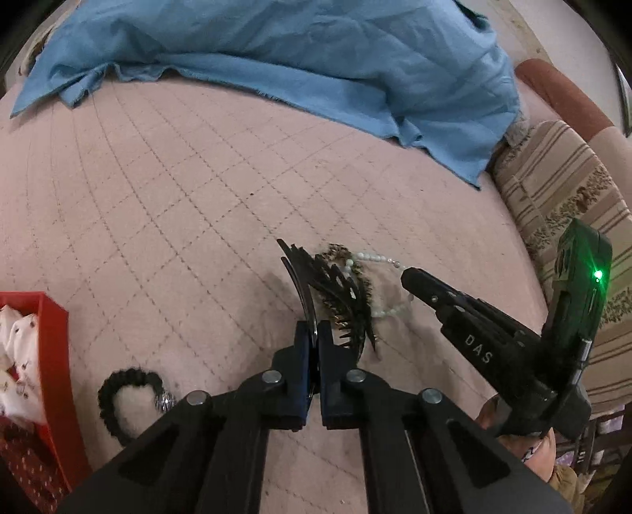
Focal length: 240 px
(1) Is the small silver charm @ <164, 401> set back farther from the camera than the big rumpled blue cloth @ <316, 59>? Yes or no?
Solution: No.
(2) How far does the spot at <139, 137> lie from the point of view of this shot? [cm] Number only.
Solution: 16.7
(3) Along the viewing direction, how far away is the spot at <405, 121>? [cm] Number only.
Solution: 37.5
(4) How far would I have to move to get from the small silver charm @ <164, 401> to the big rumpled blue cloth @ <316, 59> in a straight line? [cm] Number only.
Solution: 42.2
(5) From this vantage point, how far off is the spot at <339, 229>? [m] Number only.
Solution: 0.209
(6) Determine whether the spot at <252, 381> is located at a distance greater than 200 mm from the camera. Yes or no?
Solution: No.
